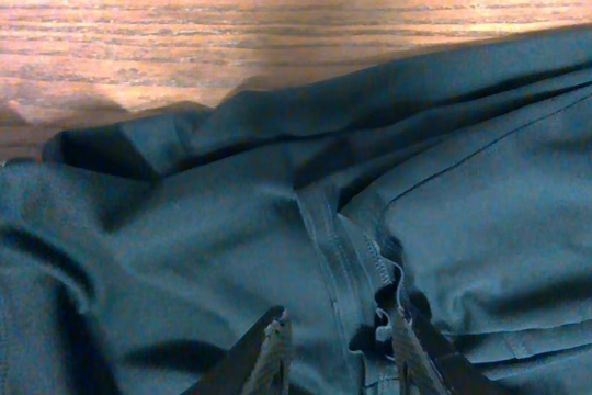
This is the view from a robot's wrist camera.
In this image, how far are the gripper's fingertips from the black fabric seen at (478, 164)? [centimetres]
12.4 cm.
